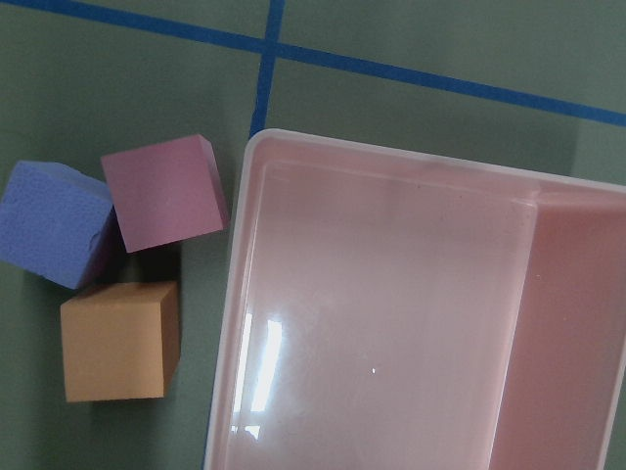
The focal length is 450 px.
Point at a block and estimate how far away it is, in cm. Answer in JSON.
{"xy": [120, 337], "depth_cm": 28.0}
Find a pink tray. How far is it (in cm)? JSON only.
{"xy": [424, 315], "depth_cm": 36.1}
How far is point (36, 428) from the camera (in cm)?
33.6
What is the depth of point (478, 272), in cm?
36.2
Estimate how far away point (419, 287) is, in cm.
35.8
